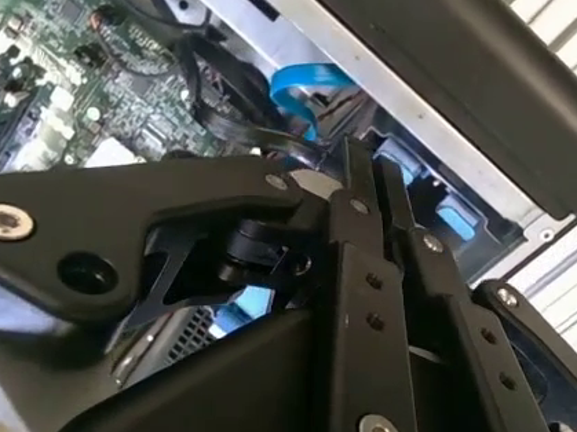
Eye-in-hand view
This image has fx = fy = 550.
Input: Estimate the camera's range to point (x=124, y=7). Give it in inches.
Output: ~13.5 inches
Input: Please compute the straight-line distance between point (x=248, y=381) and point (x=214, y=231). Give it in inches.
Output: ~1.5 inches
Input: Nearer to camera: point (x=76, y=431), or point (x=214, y=231)?
Output: point (x=76, y=431)
Input: How far does point (x=453, y=304) lie from the point of view of this shot? Give it in inches.
Output: ~3.9 inches
Input: Distance between point (x=148, y=26) and point (x=453, y=304) please
Give it in inches.
Output: ~12.0 inches
